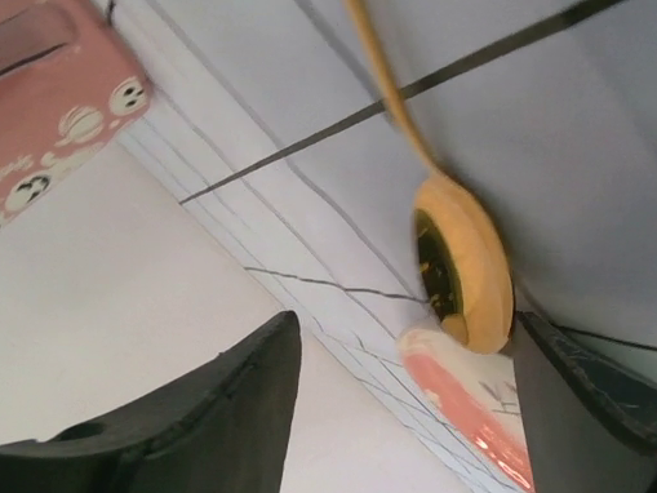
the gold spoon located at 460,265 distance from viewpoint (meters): 0.140
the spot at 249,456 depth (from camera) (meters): 0.099
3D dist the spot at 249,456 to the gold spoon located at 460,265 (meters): 0.070
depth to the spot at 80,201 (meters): 0.509
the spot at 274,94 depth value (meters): 0.181
